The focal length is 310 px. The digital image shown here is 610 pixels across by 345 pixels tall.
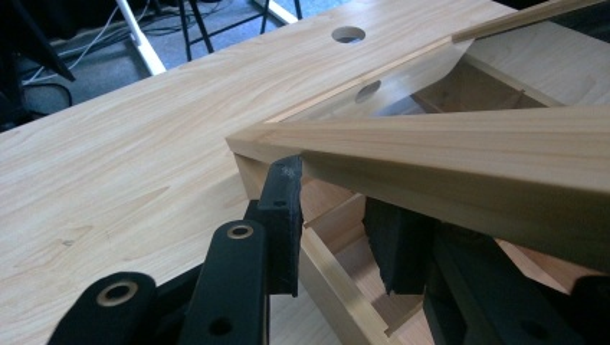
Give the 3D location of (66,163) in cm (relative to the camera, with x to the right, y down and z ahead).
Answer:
(-25.1, -1.0, 32.6)

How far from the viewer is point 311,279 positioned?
0.643 ft

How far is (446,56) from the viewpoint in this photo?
282mm

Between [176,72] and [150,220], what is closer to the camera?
[150,220]

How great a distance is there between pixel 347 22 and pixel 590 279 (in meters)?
0.496

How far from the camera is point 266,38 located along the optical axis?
18.31 inches

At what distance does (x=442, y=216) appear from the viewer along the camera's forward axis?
6.9cm

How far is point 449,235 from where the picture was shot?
0.231 ft

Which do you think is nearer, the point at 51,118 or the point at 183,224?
the point at 183,224

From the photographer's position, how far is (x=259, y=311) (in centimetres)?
5.0

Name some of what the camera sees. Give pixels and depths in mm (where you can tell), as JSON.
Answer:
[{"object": "lid", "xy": [461, 151]}, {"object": "box wall", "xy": [338, 281], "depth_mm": 162}]

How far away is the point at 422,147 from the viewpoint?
76mm

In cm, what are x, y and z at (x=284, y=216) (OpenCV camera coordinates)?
(-0.5, 1.1, 7.6)

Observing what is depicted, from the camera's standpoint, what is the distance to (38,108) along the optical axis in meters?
1.370

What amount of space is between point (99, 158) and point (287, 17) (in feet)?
5.168

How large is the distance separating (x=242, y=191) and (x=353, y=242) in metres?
0.112

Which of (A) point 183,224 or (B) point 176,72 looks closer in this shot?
(A) point 183,224

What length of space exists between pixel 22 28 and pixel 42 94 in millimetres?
385
